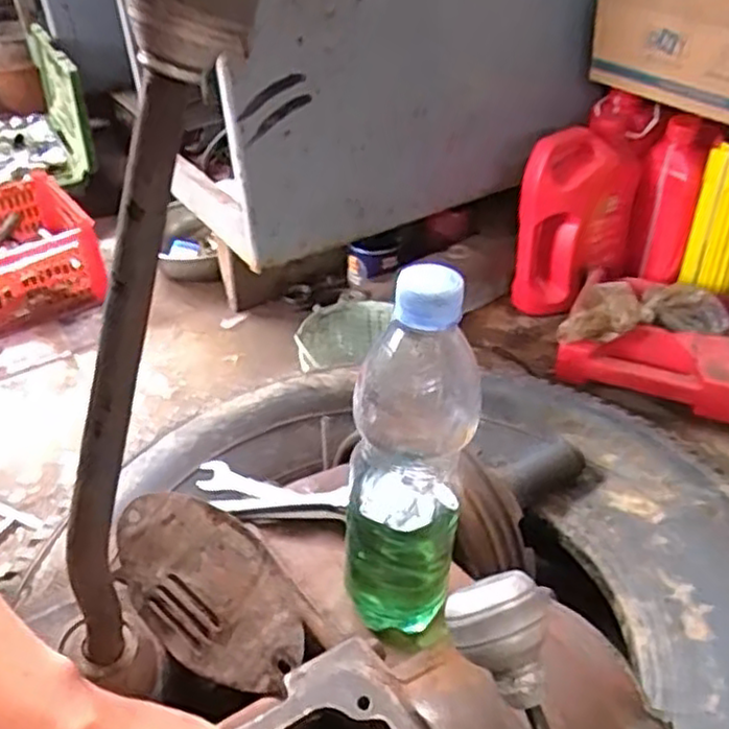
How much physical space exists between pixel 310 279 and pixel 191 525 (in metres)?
0.829

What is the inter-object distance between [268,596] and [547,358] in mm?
736

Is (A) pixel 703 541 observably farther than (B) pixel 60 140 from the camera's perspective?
No

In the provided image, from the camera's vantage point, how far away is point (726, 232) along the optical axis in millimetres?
983

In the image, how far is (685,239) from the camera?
104.8cm

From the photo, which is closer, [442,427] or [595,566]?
[442,427]

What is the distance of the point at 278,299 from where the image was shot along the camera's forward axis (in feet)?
4.158

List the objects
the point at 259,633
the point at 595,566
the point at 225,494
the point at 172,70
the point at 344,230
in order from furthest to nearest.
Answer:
1. the point at 344,230
2. the point at 595,566
3. the point at 225,494
4. the point at 259,633
5. the point at 172,70

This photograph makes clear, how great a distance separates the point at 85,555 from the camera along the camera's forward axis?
0.314m

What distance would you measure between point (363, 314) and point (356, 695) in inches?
27.19

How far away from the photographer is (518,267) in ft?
3.879

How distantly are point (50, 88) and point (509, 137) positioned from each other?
1.004 metres

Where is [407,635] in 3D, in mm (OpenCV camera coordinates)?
(28, 172, 471)

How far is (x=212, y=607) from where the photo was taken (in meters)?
0.460

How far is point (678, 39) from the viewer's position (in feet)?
2.774

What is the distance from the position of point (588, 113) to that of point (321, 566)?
0.832 metres

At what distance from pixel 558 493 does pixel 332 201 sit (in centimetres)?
50.8

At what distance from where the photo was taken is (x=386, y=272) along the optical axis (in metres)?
1.171

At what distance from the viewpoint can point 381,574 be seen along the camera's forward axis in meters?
0.451

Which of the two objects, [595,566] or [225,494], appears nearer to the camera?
[225,494]

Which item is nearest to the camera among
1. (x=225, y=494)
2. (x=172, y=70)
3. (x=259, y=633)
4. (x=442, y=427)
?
(x=172, y=70)

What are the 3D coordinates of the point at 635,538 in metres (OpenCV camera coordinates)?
(0.235, 0.151, 0.642)

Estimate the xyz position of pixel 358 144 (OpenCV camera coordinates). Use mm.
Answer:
(-8, -301, 1014)
